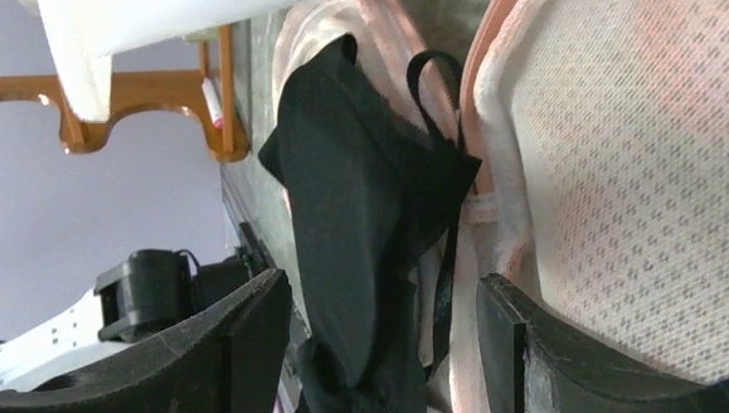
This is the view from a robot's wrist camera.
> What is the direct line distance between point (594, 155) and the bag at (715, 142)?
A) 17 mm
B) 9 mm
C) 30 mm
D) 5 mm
C)
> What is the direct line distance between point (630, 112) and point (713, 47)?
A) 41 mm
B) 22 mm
B)
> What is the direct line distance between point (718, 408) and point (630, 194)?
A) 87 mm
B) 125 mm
A)
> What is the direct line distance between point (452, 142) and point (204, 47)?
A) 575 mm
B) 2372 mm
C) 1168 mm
A)
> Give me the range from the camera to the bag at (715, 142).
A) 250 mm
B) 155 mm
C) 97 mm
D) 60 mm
C)
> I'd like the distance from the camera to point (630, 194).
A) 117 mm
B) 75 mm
A)
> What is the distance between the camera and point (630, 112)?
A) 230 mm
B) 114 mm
B)
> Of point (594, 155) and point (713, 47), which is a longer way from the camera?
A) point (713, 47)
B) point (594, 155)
B)
